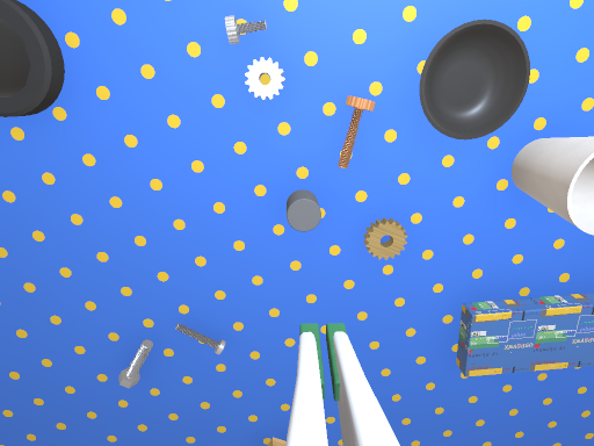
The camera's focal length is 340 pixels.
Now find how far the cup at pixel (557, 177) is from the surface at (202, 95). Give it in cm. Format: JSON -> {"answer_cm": 29.0}
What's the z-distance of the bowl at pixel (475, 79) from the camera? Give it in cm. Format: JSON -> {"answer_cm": 29.4}
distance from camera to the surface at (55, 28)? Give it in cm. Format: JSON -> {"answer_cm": 27.4}
